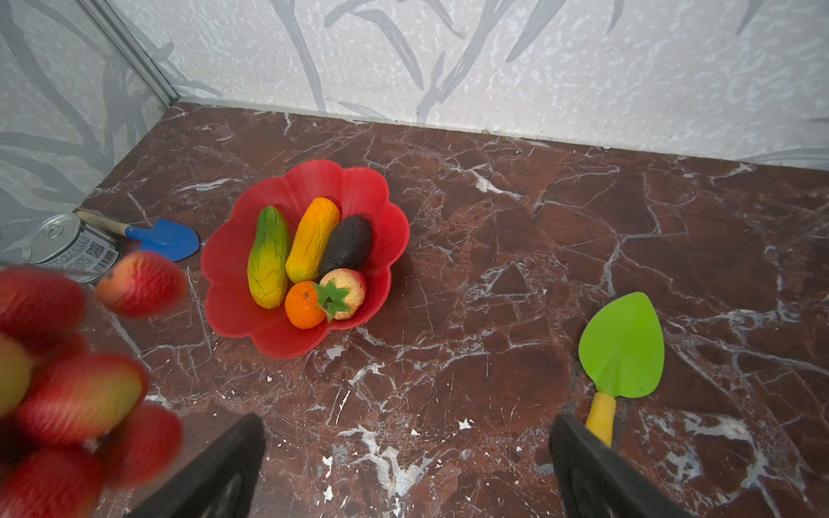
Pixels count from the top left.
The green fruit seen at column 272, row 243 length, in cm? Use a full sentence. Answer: Judging from the image, the green fruit seen at column 272, row 243 is about 12.4 cm long.
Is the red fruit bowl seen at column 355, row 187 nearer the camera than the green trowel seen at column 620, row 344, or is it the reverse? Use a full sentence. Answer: Of the red fruit bowl seen at column 355, row 187 and the green trowel seen at column 620, row 344, the lower depth value goes to the green trowel.
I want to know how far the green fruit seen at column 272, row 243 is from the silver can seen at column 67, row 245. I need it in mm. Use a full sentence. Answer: The 3D distance between the green fruit seen at column 272, row 243 and the silver can seen at column 67, row 245 comes to 279 mm.
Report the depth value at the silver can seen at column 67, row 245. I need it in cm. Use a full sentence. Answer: Looking through the camera, the silver can seen at column 67, row 245 is about 38.2 cm away.
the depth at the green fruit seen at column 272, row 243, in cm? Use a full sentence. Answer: Looking through the camera, the green fruit seen at column 272, row 243 is about 36.1 cm away.
